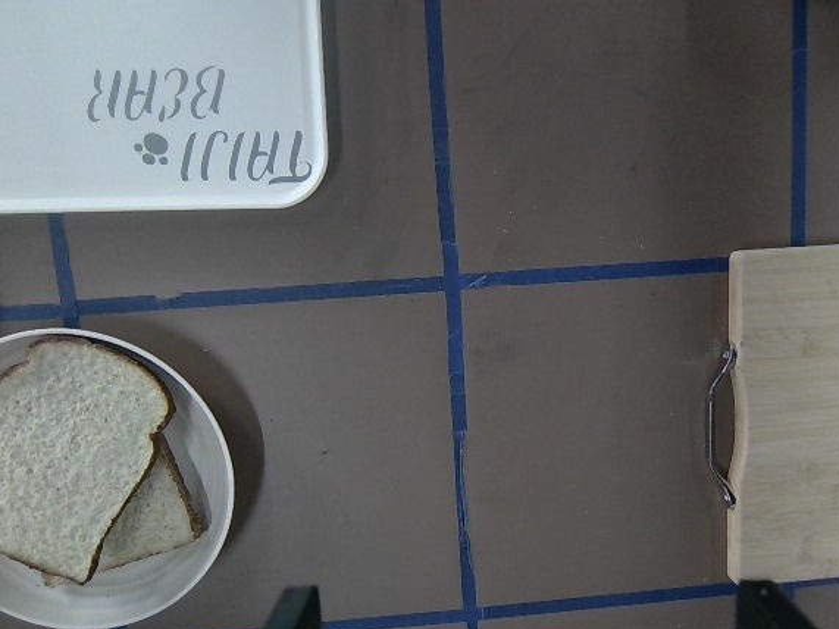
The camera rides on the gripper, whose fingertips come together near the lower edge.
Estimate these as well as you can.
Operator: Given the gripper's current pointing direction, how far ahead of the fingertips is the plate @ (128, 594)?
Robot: 28.2 centimeters
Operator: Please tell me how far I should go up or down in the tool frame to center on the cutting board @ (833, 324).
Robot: up: 4.3 centimeters
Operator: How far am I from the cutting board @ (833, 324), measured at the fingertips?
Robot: 38.6 centimeters
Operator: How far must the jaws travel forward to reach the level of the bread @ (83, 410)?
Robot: 25.5 centimeters
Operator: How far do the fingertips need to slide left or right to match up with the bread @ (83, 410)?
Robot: left: 25.0 centimeters
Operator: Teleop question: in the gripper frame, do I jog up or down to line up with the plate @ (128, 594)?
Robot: down
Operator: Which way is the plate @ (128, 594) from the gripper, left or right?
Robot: left
